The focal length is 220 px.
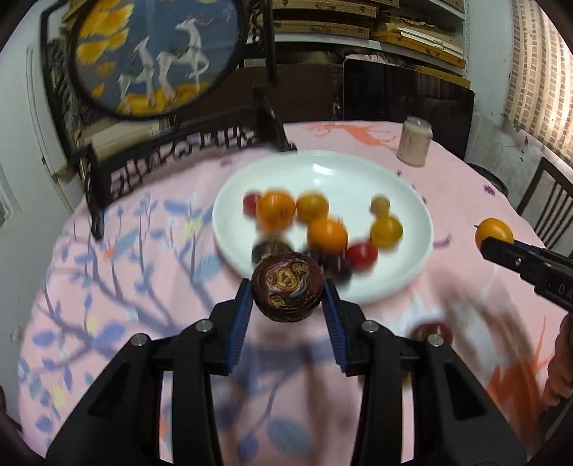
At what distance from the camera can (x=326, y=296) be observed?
0.106 metres

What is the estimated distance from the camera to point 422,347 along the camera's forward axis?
0.214 ft

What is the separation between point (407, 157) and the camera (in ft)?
1.259

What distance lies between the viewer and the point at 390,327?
174 mm

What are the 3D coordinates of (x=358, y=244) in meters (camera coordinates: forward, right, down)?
(0.200, 0.067, 0.011)

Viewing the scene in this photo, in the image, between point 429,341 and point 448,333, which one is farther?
point 448,333

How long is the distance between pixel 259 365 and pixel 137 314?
136mm

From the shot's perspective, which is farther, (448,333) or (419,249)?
(419,249)

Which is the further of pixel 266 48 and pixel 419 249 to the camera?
pixel 266 48

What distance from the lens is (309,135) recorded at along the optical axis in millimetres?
479

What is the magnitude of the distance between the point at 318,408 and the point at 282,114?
3.718 ft

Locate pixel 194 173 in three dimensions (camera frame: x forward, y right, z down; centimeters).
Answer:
(37.0, -16.6, -10.7)

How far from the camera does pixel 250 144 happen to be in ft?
1.389

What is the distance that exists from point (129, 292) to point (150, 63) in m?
0.326

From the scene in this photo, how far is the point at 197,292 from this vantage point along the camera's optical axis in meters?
0.202

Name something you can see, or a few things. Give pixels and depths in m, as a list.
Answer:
- white plate [403, 200]: 0.272 m
- dark passion fruit [288, 285]: 0.110 m

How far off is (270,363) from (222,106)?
3.611ft

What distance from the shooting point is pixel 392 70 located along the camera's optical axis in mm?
804
